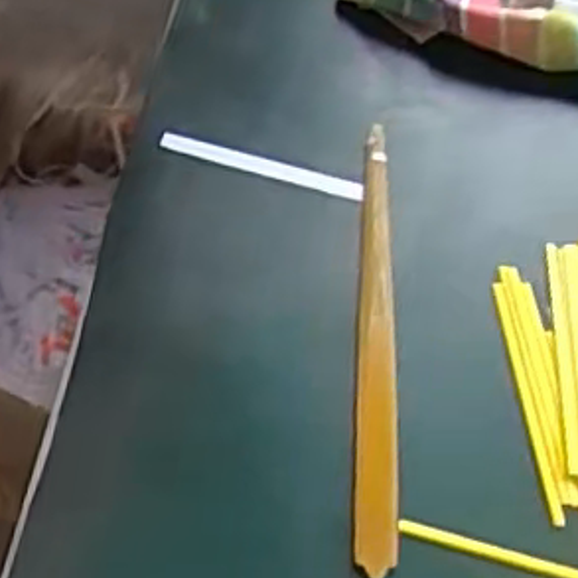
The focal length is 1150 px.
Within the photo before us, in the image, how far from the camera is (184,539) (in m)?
0.470

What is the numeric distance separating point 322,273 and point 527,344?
0.094 metres

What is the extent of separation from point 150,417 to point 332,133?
0.547 feet

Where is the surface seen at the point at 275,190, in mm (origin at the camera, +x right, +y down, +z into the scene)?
(-7, -46, 540)

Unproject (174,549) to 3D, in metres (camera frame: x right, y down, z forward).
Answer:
(-0.047, 0.106, 0.469)

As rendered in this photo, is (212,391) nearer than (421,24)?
Yes

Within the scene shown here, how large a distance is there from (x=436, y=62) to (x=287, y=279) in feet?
0.534

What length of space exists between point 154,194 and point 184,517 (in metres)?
0.154

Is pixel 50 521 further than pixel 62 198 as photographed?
No

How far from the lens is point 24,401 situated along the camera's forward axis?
0.811m

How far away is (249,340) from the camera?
493mm

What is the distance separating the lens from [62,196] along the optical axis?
1176 mm

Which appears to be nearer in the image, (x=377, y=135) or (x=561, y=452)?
(x=561, y=452)

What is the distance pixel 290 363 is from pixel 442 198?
0.118 m

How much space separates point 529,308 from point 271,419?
126 millimetres

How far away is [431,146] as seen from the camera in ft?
1.816

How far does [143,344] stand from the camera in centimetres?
49.6

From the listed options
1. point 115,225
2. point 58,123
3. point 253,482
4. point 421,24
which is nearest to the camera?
point 253,482

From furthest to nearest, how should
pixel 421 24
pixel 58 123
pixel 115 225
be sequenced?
pixel 58 123, pixel 421 24, pixel 115 225

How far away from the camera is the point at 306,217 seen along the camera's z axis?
52.7cm

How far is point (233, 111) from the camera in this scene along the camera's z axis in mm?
564

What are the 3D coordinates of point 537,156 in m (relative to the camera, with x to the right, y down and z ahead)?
(0.120, -0.064, 0.558)

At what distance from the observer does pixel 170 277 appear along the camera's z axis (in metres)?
0.505
